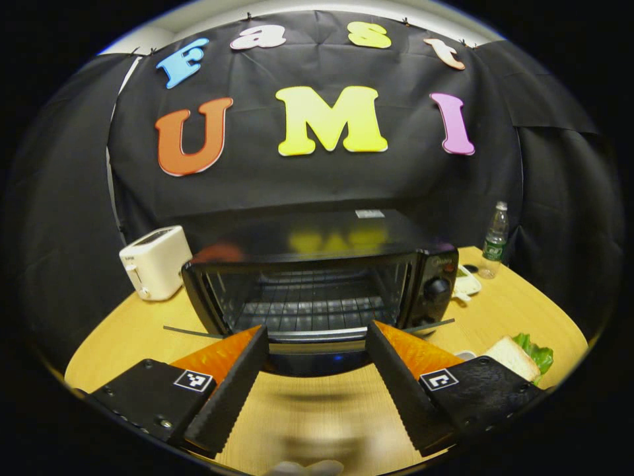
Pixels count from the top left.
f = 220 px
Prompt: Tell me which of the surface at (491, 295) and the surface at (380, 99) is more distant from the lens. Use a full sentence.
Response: Of the surface at (491, 295) and the surface at (380, 99), the more remote from the camera is the surface at (380, 99).

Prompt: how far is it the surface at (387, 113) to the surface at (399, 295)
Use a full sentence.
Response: The actual distance between the surface at (387, 113) and the surface at (399, 295) is close to 612 mm.

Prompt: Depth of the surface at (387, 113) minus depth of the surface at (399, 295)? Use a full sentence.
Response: Subtracting the depth of the surface at (399, 295) from that of the surface at (387, 113) gives 302 mm.

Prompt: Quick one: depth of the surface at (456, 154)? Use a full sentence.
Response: The distance between the lens and the surface at (456, 154) is 544 mm.

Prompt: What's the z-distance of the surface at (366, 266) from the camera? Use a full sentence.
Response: By my estimate, the surface at (366, 266) is 194 mm from the camera.

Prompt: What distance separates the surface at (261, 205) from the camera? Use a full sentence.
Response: Seen from the camera, the surface at (261, 205) lies at a depth of 577 mm.

